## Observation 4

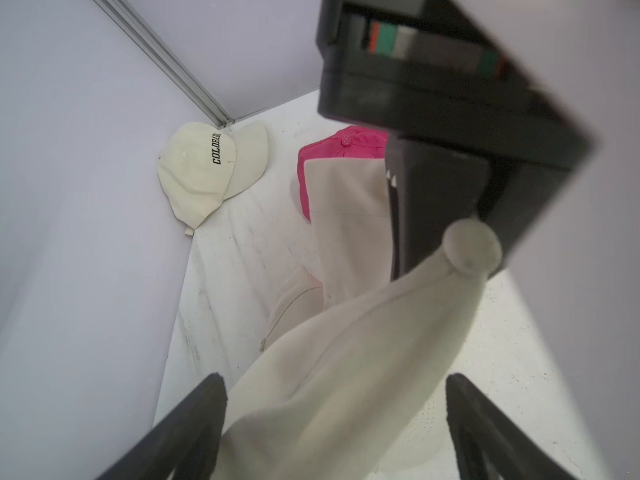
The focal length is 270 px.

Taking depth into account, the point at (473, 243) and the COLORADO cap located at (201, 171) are 57.5cm apart.
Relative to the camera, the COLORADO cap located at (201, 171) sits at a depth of 55.5cm.
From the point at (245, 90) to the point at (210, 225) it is 33.9cm.
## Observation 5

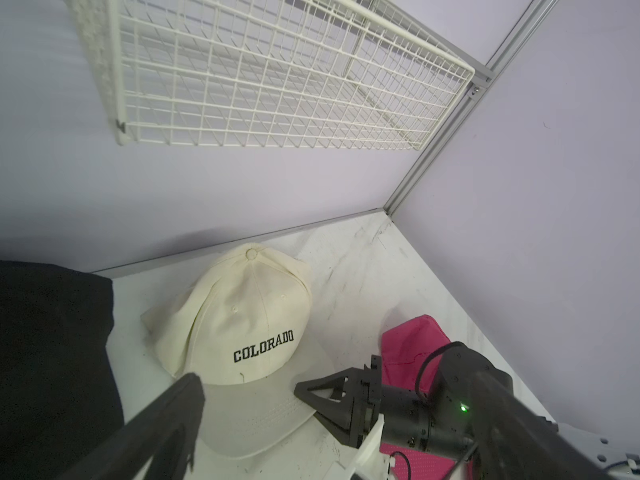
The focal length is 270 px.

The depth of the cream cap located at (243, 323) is 35.1cm.
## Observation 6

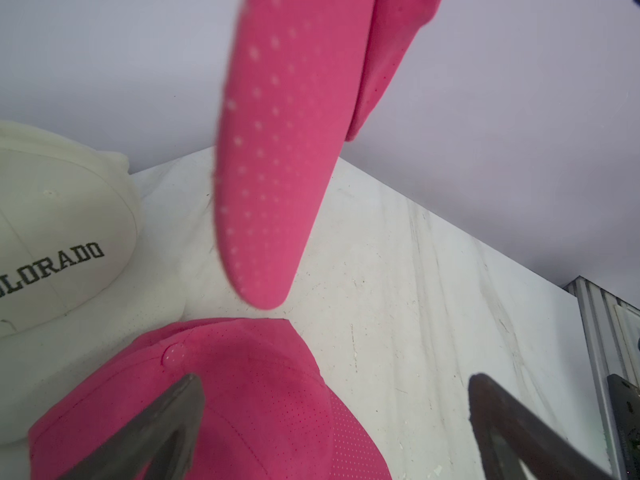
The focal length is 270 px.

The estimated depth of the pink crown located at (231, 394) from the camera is 20.4cm.
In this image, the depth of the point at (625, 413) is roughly 32.6cm.
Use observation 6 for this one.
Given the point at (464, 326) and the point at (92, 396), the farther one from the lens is the point at (464, 326).
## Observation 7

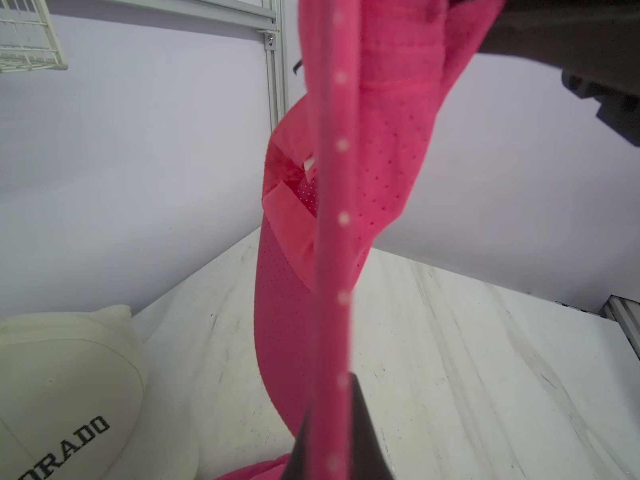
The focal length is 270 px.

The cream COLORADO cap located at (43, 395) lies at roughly 23.5cm from the camera.
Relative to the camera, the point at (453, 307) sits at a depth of 45.4cm.
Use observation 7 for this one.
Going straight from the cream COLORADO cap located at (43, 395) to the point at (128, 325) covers 11.0cm.
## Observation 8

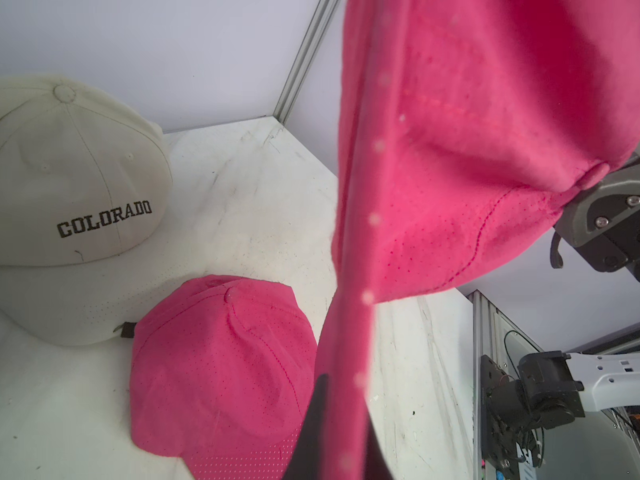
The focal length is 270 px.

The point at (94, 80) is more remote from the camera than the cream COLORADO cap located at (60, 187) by 11.8cm.
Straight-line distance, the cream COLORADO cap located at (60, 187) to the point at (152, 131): 10.8cm.
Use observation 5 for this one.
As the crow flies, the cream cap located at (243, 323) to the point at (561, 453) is 33.4cm.
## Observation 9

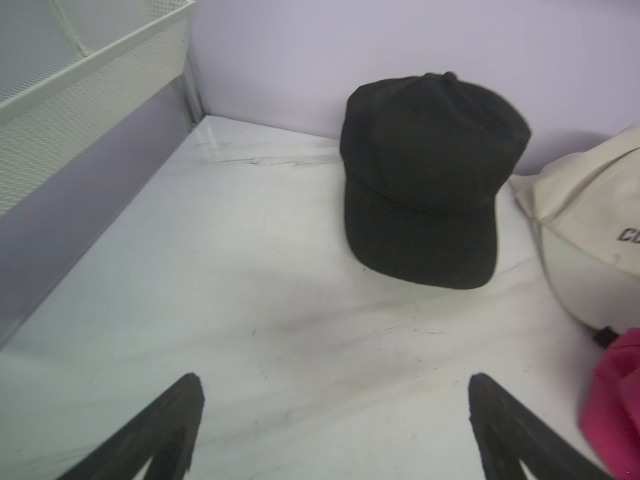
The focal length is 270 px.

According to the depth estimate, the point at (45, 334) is 26.4cm from the camera.
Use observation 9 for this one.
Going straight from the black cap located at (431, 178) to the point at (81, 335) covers 35.8cm.
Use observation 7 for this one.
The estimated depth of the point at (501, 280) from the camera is 56.0cm.
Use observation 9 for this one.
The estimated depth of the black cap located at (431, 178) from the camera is 26.6cm.
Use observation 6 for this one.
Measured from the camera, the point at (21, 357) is 23.4cm away.
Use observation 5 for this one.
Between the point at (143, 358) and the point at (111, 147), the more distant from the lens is the point at (143, 358).
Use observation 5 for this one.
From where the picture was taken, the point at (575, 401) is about 58.7cm away.
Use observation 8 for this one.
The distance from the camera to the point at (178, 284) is 34.5cm.
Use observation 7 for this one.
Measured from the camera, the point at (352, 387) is 8.3cm away.
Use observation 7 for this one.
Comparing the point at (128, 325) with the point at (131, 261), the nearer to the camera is the point at (128, 325).
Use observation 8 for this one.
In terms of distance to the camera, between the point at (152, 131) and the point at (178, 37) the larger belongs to the point at (178, 37).
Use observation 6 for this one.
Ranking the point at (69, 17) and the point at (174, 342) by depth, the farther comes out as the point at (69, 17).
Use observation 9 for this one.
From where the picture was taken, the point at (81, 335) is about 26.3cm away.
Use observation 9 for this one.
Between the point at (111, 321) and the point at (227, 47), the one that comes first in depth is the point at (111, 321).
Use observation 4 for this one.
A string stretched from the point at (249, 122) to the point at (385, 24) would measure 66.0cm.
